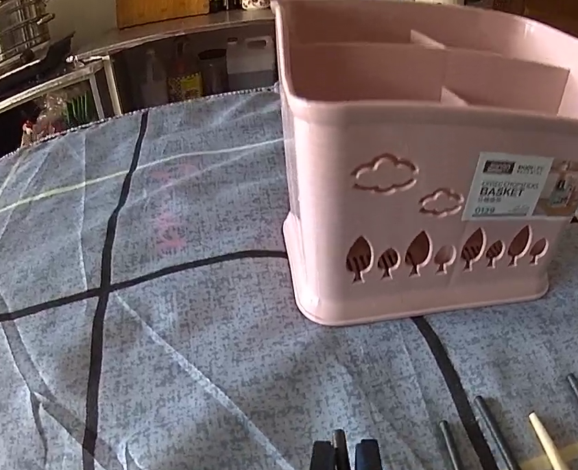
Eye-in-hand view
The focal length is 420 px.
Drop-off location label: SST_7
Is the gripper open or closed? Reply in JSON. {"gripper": "closed"}
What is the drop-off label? SST_7
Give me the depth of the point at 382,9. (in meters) 0.200
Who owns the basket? The photo can't show who owns the basket.
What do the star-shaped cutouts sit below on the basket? The basket's cutouts aren't stars; they are shaped like trees or leaves, below cloud outlines.
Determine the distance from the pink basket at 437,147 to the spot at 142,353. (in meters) 0.160
